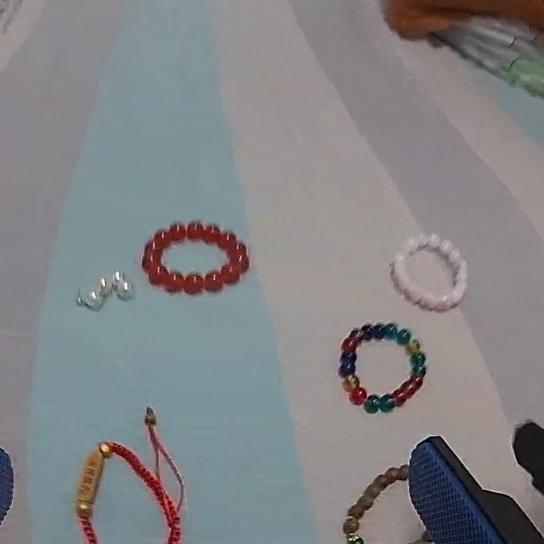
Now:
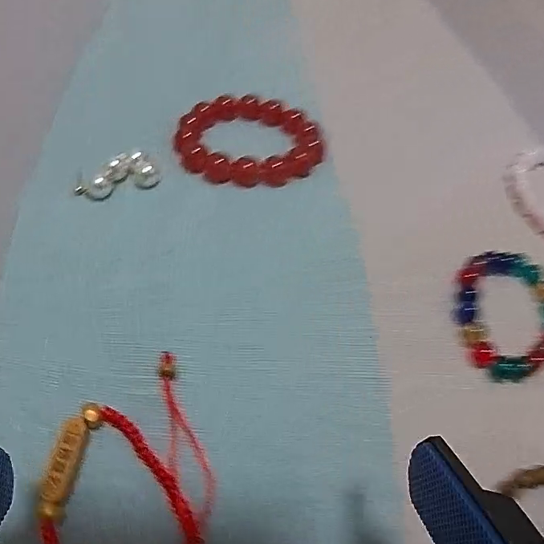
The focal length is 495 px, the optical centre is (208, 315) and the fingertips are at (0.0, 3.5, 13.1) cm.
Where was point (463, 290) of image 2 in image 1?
[347, 353]
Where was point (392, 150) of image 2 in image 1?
[301, 255]
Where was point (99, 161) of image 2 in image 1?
[92, 280]
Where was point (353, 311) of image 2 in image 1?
[270, 376]
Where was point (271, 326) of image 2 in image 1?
[215, 389]
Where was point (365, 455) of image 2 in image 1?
[281, 465]
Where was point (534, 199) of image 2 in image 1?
[408, 279]
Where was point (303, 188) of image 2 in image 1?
[234, 292]
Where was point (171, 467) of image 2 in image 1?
[157, 477]
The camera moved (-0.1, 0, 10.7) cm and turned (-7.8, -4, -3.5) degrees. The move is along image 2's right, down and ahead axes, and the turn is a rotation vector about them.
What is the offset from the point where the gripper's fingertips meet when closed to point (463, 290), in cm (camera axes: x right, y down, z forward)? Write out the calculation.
Match in image 1: (347, 353)
Lens distortion: too large to triangulate
Depth by eye ≈ 19.0 cm
Right of the camera ≈ 10.8 cm
Down from the camera ≈ -1.1 cm
From the fingertips = (right, down, depth) - fingertips = (10.8, -1.1, 19.0) - (0.0, 3.5, 13.1) = (10.8, -4.6, 5.9) cm
Would the fingertips close on that exact spot? no
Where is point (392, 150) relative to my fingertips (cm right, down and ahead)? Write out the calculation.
Match in image 1: (301, 255)
Lens distortion: too large to triangulate
Depth by eye ≈ 24.2 cm
Right of the camera ≈ 9.9 cm
Down from the camera ≈ -8.8 cm
From the fingertips = (right, down, depth) - fingertips = (9.9, -8.8, 24.2) - (0.0, 3.5, 13.1) = (9.9, -12.3, 11.1) cm
Would the fingertips close on that exact spot? no
